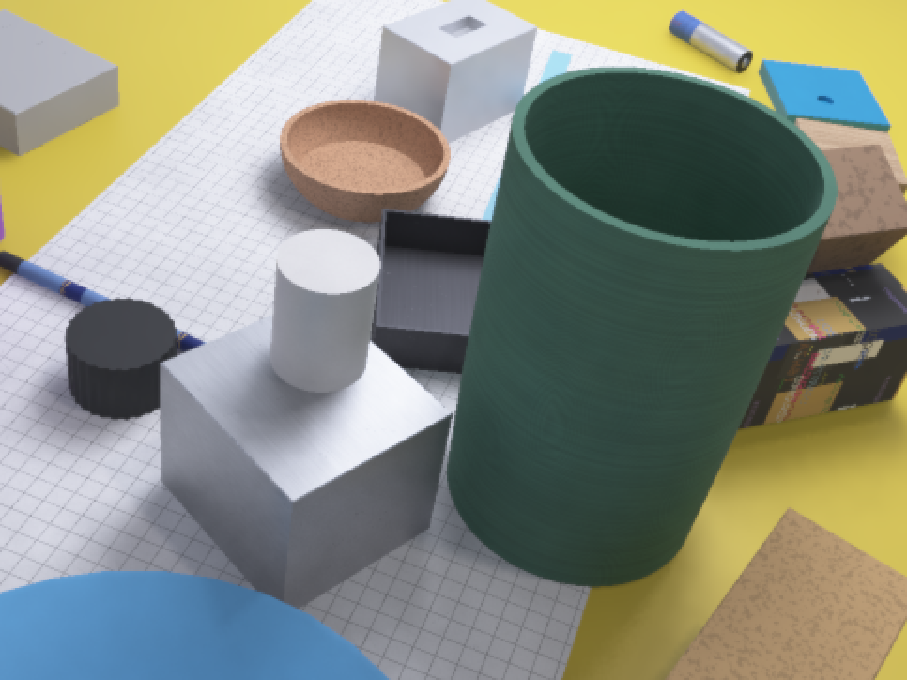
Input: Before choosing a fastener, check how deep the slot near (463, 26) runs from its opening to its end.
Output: 0.8 cm.
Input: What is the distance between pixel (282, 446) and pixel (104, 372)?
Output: 11.3 cm.
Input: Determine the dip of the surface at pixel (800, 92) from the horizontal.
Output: 0°.
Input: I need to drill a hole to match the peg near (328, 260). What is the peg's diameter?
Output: 3.8 cm.
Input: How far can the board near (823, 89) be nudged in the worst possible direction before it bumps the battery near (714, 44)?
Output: 0.7 cm.
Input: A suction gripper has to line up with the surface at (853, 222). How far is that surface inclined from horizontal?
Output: 25°.
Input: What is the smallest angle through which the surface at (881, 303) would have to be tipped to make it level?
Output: 0°.
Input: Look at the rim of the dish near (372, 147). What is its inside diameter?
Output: 8.7 cm.
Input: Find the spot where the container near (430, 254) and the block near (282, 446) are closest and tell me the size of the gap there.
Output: 4.3 cm.
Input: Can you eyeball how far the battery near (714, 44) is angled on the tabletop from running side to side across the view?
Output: 51°.
